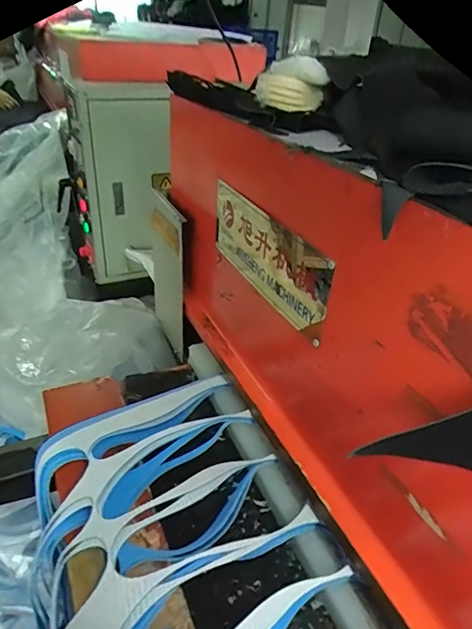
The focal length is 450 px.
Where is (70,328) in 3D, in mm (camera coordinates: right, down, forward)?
(-322, 27, 872)

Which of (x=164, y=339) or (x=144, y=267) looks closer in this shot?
(x=164, y=339)

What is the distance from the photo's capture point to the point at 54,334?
33.84 inches

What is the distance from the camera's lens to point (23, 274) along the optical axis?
1258 mm

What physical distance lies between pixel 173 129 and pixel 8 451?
0.58 metres

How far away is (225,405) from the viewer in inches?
27.44

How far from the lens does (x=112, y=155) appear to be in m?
1.25

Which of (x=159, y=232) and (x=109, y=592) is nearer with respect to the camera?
(x=109, y=592)

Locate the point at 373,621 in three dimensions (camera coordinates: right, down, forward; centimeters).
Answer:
(13.6, 30.4, 44.5)

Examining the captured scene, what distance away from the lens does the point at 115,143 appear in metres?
1.24

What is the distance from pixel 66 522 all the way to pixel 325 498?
295mm

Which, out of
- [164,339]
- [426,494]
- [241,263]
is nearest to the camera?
[426,494]

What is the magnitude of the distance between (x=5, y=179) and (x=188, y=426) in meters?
1.03

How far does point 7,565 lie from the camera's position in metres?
0.73

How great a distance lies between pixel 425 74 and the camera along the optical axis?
1.636ft

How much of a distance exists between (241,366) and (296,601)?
322 mm

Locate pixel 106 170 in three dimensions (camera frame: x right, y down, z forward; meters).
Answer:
(-0.363, -0.402, 1.257)

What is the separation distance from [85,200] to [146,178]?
203 mm

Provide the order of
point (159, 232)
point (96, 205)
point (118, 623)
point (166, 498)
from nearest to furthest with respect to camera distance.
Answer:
point (118, 623)
point (166, 498)
point (159, 232)
point (96, 205)

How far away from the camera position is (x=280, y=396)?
648mm

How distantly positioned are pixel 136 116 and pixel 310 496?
109.7 cm

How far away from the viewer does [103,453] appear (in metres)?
0.59
